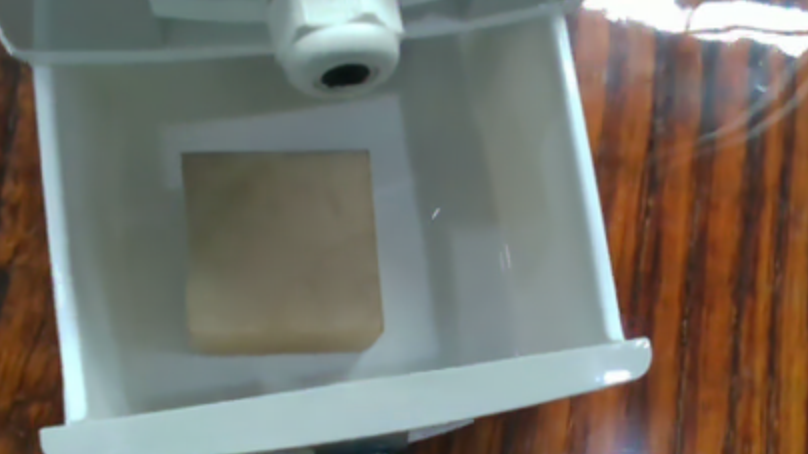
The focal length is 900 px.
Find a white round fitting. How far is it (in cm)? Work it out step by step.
Location: (337, 37)
Opposite edges: (269, 28), (403, 28)
Size in pixels = 403 - 269 = 134 px
True size ≈ 2.8 cm
Distance from the camera = focal length × true size / size in pixels = 900 × 2.8 / 134 = 18.8 cm
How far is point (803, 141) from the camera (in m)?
0.379
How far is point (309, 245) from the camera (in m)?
0.274
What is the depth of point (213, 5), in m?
0.215
